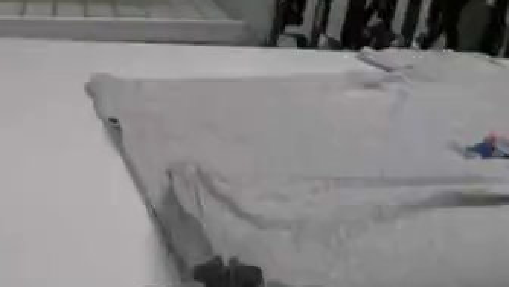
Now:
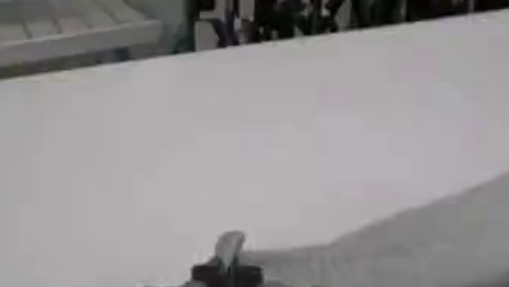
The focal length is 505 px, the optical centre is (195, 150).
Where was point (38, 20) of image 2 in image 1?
[129, 4]
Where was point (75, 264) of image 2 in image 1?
[117, 203]
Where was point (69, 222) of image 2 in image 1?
[119, 166]
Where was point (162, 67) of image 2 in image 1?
[239, 56]
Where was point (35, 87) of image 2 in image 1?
[113, 52]
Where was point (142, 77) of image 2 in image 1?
[217, 60]
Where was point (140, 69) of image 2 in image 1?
[217, 53]
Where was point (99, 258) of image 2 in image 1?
[141, 202]
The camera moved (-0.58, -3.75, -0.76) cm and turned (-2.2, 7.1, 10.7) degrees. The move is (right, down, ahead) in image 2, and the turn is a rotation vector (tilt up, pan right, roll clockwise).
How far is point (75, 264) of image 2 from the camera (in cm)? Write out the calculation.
Same point in image 1: (117, 203)
Lens distortion: small
Without the rotation = (117, 203) rotated by (2.2, -7.1, -10.7) degrees = (62, 204)
Shift in y = 204 − 264 = -60 px
Pixels from centre = 204 − 150 = 54 px
Depth = (focal length × move down − pixels from centre × move ahead) / shift = (505 × (-3.75) − 54 × (-0.76)) / (-60) = (-1893.75 − (-41.04)) / (-60) = -1852.71 / (-60) = 30.9 cm
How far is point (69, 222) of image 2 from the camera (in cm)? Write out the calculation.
Same point in image 1: (119, 166)
Lens distortion: small
Without the rotation = (119, 166) rotated by (2.2, -7.1, -10.7) degrees = (57, 167)
Shift in y = 167 − 222 = -55 px
Pixels from centre = 167 − 150 = 17 px
Depth = (focal length × move down − pixels from centre × move ahead) / shift = (505 × (-3.75) − 17 × (-0.76)) / (-55) = (-1893.75 − (-12.92)) / (-55) = -1880.83 / (-55) = 34.2 cm
